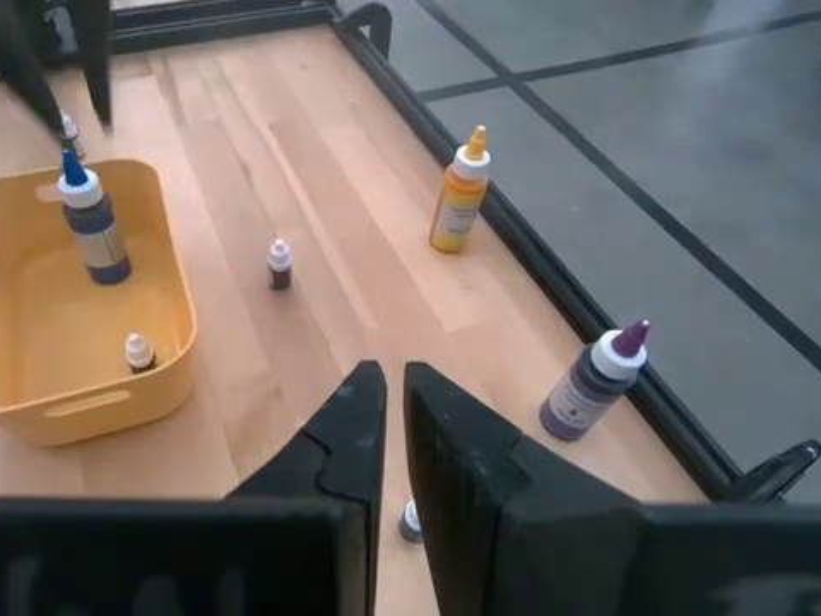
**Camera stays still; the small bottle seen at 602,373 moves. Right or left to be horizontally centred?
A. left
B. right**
A

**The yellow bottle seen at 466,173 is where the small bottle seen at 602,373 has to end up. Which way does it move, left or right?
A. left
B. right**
A

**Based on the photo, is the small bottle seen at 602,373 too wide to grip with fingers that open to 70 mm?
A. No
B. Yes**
A

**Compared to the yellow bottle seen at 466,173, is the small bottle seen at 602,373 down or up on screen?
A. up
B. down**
B

